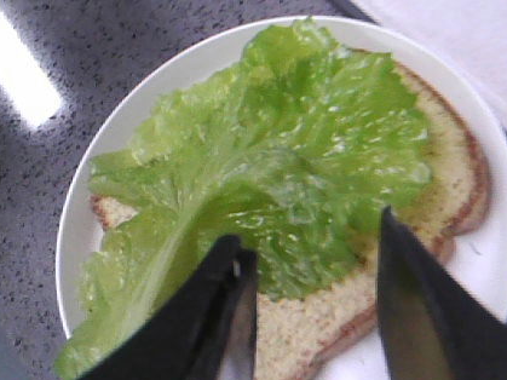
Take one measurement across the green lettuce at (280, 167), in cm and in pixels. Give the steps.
Physical size ≈ 14.0 cm
Edges: (81, 299), (405, 86)
Size in the image = √((405 − 81)² + (299 − 86)²) = 388 px
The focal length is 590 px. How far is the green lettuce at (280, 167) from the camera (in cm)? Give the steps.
Distance = focal length × physical size / size in the image = 590 × 14.0 / 388 = 21.3 cm
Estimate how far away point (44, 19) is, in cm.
32.9
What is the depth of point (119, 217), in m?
0.240
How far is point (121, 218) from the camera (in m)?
0.239
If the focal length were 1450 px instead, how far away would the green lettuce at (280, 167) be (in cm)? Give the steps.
Distance = focal length × physical size / size in the image = 1450 × 14.0 / 388 = 52.3 cm
